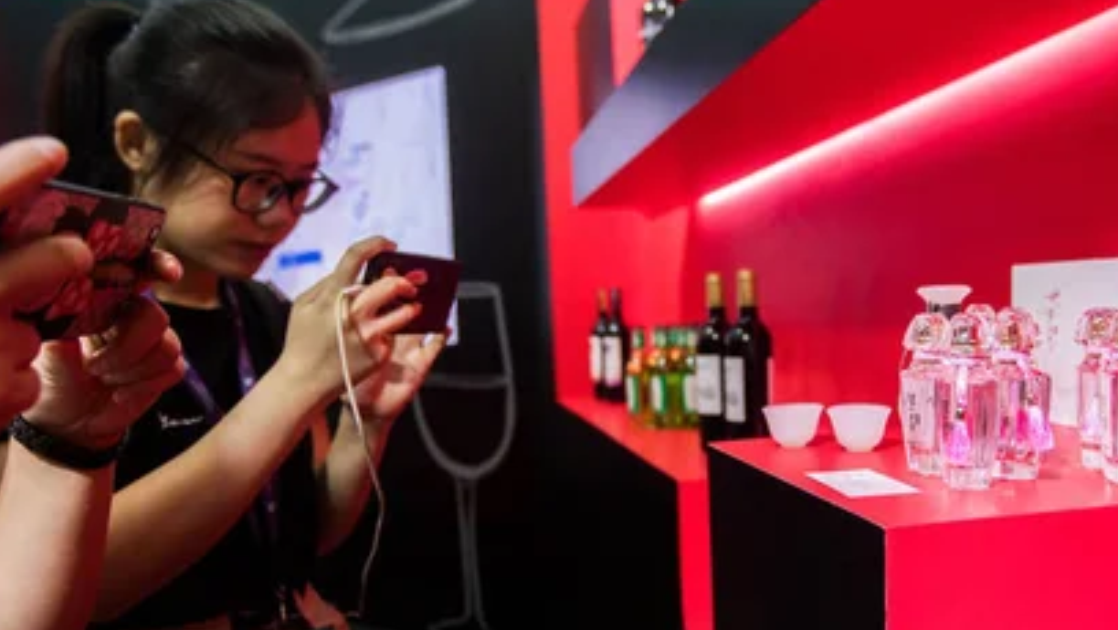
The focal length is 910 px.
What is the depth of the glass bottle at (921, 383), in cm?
87.2
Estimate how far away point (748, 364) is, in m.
1.72
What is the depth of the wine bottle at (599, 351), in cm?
303.1
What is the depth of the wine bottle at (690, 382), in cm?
220.1
